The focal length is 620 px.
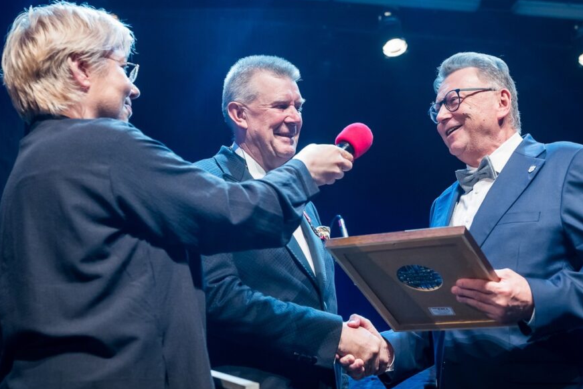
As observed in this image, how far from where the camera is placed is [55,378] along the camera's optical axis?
4.50 ft

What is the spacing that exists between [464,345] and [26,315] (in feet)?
4.71

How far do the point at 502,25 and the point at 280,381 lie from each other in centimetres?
454

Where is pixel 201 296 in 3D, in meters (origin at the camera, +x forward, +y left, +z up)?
(1.67, 0.24, -0.27)

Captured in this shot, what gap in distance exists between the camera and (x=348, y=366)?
2.29m

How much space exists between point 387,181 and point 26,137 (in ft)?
17.6

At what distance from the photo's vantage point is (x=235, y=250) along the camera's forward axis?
1.67 metres

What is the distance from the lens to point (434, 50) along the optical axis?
5881 millimetres

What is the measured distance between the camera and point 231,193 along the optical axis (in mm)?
1596

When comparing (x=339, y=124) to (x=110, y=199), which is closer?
(x=110, y=199)

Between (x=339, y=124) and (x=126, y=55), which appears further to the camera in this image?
(x=339, y=124)

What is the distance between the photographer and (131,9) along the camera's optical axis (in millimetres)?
5134

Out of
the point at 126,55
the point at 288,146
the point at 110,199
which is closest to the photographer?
the point at 110,199

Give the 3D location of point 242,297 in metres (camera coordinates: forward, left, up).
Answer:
(2.12, 0.17, -0.35)

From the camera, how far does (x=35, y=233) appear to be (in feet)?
4.88

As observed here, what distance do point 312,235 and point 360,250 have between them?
2.62 ft

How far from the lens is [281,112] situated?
9.49 feet

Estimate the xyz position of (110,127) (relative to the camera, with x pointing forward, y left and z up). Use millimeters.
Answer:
(1574, 456, 168)

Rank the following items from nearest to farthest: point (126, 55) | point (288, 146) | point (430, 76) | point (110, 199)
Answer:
point (110, 199) → point (126, 55) → point (288, 146) → point (430, 76)

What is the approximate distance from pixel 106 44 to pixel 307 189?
70cm

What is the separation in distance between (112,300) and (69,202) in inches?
9.9

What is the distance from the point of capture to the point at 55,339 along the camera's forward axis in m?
1.40
